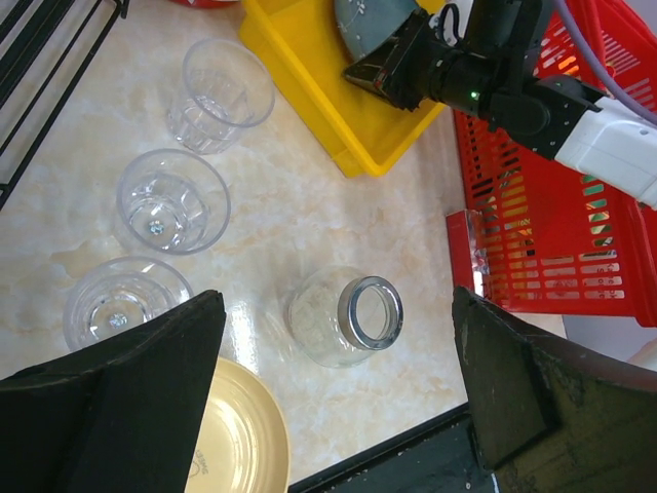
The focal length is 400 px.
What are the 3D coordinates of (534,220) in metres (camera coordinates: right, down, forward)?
(0.274, -0.037, 0.546)

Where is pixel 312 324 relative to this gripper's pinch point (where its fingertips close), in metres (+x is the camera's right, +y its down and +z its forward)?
(-0.021, 0.055, 0.240)

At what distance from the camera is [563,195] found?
51.0 centimetres

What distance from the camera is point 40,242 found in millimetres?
321

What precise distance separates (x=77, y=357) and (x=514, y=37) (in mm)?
410

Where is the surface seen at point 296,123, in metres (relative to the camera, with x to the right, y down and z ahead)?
(-0.046, -0.152, 0.493)

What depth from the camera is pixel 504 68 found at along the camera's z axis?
14.70 inches

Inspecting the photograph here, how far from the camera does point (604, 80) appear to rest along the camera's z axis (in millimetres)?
363

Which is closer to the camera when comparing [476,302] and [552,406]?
[552,406]

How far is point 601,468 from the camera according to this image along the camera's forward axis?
0.066 m

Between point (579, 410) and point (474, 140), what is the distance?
2.101 feet

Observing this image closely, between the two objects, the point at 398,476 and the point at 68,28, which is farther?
the point at 398,476

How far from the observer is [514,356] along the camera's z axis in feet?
0.309

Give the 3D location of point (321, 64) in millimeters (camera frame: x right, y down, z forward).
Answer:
(-16, -246, 537)

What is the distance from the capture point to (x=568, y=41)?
20.25 inches

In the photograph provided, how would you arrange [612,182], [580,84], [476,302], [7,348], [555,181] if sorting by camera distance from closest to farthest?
[476,302] → [7,348] → [612,182] → [580,84] → [555,181]

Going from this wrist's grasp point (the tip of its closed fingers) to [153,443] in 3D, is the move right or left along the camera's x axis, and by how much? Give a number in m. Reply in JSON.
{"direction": "left", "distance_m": 0.043}

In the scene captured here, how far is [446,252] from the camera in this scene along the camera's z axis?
60.9 cm

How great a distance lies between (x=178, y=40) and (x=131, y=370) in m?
0.438

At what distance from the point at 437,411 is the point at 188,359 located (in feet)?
1.626

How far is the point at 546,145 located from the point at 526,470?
34.9 cm

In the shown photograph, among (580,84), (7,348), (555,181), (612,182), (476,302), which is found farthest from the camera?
(555,181)

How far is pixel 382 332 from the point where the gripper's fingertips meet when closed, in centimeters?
23.7

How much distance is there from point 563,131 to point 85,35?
0.445 m

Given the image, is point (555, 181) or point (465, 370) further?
point (555, 181)

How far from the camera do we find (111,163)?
363mm

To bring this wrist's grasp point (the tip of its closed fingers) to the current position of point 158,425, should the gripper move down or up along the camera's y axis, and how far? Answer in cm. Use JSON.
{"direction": "down", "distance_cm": 2.4}
